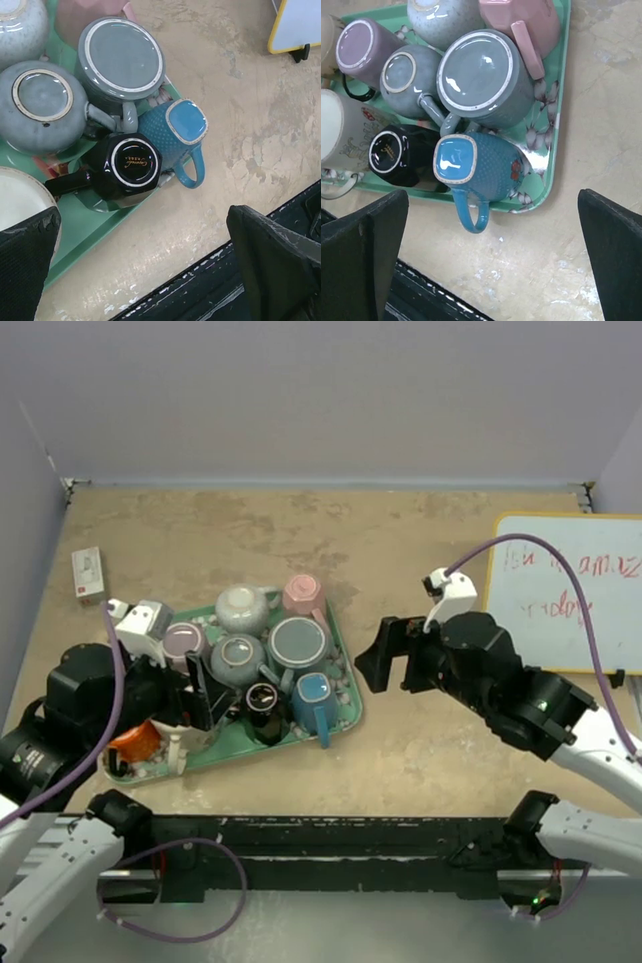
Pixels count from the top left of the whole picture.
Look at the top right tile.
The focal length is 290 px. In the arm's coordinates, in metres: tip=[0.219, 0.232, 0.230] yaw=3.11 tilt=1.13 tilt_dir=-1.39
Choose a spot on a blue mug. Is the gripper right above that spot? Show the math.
Blue mug: pixel (474, 164)
Spot straight below the gripper: (570, 208)
Offset right in the image ≈ -0.069 m
Offset up in the image ≈ 0.040 m
Image right, in the arm's axes = (cos(yaw), sin(yaw)) = (cos(3.11), sin(3.11)) = (-1.000, 0.032)
Image up, in the arm's axes = (-sin(yaw), cos(yaw)) = (-0.032, -1.000)
Move = offset right × image right + offset up × image up = -0.069 × (-1.000, 0.032) + 0.040 × (-0.032, -1.000) = (0.068, -0.042) m
New position = tip + move = (0.219, 0.232) + (0.068, -0.042) = (0.287, 0.190) m
Length of the move = √(0.068² + (-0.042)²) = 0.080 m
Lined up (within 0.02 m)? 0.080 ≥ 0.02, so no
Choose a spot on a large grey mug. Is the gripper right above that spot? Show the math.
Large grey mug: pixel (484, 77)
Spot straight below the gripper: (570, 208)
Offset right in the image ≈ -0.067 m
Offset up in the image ≈ 0.138 m
Image right, in the arm's axes = (cos(yaw), sin(yaw)) = (cos(3.11), sin(3.11)) = (-1.000, 0.032)
Image up, in the arm's axes = (-sin(yaw), cos(yaw)) = (-0.032, -1.000)
Move = offset right × image right + offset up × image up = -0.067 × (-1.000, 0.032) + 0.138 × (-0.032, -1.000) = (0.063, -0.140) m
New position = tip + move = (0.219, 0.232) + (0.063, -0.140) = (0.282, 0.092) m
Length of the move = √(0.063² + (-0.140)²) = 0.154 m
Lined up (within 0.02 m)? 0.154 ≥ 0.02, so no
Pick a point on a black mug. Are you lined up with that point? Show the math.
Black mug: pixel (394, 154)
Spot straight below the gripper: (570, 208)
Offset right in the image ≈ -0.163 m
Offset up in the image ≈ 0.057 m
Image right, in the arm's axes = (cos(yaw), sin(yaw)) = (cos(3.11), sin(3.11)) = (-1.000, 0.032)
Image up, in the arm's axes = (-sin(yaw), cos(yaw)) = (-0.032, -1.000)
Move = offset right × image right + offset up × image up = -0.163 × (-1.000, 0.032) + 0.057 × (-0.032, -1.000) = (0.161, -0.062) m
New position = tip + move = (0.219, 0.232) + (0.161, -0.062) = (0.380, 0.170) m
Length of the move = √(0.161² + (-0.062)²) = 0.173 m
Lined up (within 0.02 m)? 0.173 ≥ 0.02, so no
